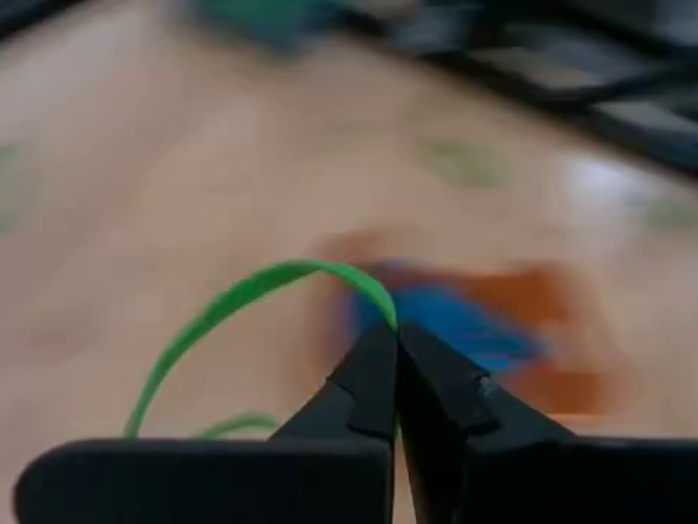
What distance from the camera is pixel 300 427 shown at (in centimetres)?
6.0

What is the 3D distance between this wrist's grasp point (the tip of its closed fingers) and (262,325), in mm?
161

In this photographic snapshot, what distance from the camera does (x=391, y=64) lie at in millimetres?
508

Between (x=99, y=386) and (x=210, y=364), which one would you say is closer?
(x=99, y=386)

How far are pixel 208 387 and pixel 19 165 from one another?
181 mm

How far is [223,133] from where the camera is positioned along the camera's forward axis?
0.353 m

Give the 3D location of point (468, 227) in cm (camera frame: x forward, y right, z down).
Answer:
(36.8, 9.3, -2.6)

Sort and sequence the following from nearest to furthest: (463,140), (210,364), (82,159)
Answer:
(210,364) < (82,159) < (463,140)

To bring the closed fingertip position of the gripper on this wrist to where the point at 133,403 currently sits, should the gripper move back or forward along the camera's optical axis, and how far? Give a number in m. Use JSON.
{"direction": "forward", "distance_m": 0.103}

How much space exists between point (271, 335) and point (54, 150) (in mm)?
183

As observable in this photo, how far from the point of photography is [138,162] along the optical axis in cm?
30.8

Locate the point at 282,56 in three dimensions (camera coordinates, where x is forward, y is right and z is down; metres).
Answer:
(0.451, -0.063, -0.197)

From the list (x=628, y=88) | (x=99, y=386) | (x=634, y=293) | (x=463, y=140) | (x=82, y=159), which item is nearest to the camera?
(x=99, y=386)

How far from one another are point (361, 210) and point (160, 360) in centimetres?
17.5

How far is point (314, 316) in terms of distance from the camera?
27.2 centimetres

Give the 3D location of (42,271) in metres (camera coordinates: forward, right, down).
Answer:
(0.240, -0.157, 0.005)

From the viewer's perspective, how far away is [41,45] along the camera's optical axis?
0.354m

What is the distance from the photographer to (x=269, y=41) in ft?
1.498

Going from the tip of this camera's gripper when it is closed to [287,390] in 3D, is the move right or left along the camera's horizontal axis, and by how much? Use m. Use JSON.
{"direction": "left", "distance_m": 0.041}

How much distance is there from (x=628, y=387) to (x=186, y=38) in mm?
449

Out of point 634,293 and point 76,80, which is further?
point 634,293

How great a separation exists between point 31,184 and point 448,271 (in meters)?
0.265

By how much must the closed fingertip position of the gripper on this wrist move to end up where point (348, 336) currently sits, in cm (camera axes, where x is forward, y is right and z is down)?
(16.1, -1.0, 2.3)

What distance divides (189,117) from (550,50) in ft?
1.495

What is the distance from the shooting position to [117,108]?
336 millimetres

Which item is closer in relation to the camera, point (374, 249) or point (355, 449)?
point (355, 449)

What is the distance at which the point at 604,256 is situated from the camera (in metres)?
0.398
